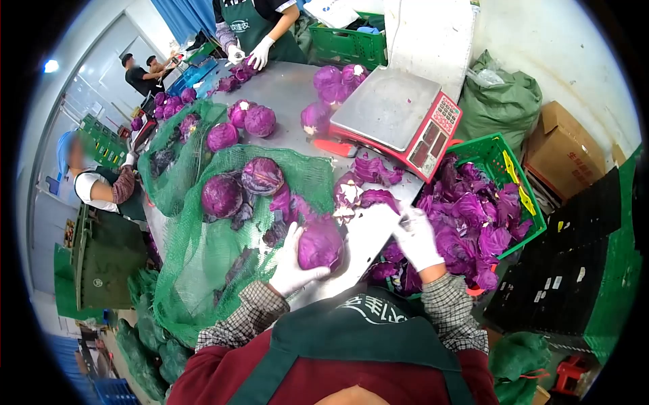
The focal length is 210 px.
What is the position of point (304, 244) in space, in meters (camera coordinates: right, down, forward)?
(-0.055, 0.082, 0.415)

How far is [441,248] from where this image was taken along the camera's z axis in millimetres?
474

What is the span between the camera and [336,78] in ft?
2.052

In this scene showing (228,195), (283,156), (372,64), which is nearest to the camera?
(228,195)

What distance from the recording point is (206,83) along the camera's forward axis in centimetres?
105.5

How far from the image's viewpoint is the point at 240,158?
0.584 metres

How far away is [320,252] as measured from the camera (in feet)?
1.327

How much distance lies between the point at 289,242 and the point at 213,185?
293mm

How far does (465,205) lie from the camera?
19.87 inches

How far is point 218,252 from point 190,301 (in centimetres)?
19.3

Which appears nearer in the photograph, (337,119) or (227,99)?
(337,119)

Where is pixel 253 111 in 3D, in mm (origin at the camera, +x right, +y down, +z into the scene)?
(-264, -308, 608)

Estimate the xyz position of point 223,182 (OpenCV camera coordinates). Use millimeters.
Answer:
(-309, -62, 533)

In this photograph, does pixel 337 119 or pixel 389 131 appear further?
pixel 337 119

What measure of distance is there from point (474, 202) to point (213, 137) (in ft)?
2.883

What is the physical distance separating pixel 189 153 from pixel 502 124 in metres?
1.561

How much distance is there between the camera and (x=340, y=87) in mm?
583

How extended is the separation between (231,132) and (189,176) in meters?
0.224

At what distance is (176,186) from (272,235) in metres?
0.427

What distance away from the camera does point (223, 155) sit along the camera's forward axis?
0.570m

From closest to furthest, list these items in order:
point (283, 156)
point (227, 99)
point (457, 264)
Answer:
point (457, 264) < point (283, 156) < point (227, 99)

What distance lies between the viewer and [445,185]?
56.6 cm

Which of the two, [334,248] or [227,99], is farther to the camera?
[227,99]
